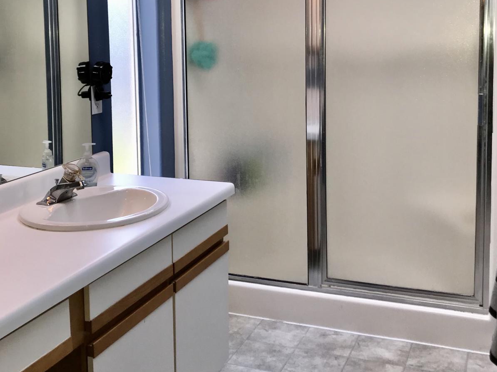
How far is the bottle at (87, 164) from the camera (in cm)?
259.5
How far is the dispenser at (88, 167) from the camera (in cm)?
259.5
